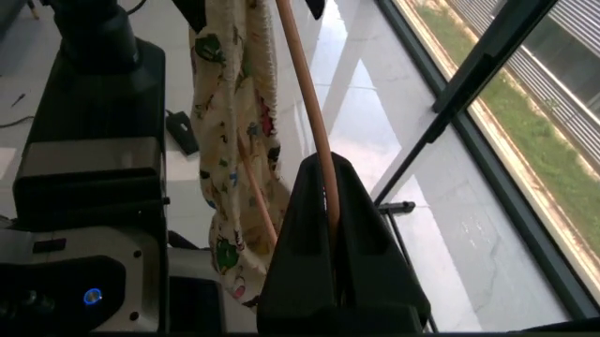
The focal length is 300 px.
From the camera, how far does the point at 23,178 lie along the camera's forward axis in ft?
1.030

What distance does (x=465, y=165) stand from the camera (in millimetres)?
1134

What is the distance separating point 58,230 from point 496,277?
1.035 metres

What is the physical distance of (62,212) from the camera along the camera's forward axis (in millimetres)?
318

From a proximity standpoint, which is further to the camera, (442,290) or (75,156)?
(442,290)

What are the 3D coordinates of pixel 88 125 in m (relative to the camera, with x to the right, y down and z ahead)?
(-0.254, -0.051, 0.364)

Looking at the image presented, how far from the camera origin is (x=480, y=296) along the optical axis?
83.7 cm

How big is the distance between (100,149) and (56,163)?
0.045 metres

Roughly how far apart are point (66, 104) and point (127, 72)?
86 mm

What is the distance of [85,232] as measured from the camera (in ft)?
1.015

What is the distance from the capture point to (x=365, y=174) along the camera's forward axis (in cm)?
105.0

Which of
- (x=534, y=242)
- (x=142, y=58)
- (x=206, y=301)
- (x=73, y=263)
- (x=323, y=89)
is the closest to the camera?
(x=73, y=263)

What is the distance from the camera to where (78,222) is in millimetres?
316

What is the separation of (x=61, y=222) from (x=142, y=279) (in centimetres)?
11.1

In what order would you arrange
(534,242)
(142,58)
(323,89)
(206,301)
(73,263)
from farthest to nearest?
1. (323,89)
2. (534,242)
3. (206,301)
4. (142,58)
5. (73,263)

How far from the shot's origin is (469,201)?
1.034m

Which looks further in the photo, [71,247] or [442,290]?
[442,290]

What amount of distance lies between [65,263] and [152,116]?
192 mm

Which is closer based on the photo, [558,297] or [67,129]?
[67,129]

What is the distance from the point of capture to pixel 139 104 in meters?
0.394

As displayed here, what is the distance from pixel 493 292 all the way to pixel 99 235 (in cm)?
97.2

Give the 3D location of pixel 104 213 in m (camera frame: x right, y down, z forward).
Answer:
(-0.209, 0.050, 0.325)

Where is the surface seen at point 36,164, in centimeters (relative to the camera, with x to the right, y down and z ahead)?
(-28.5, -0.4, 32.5)
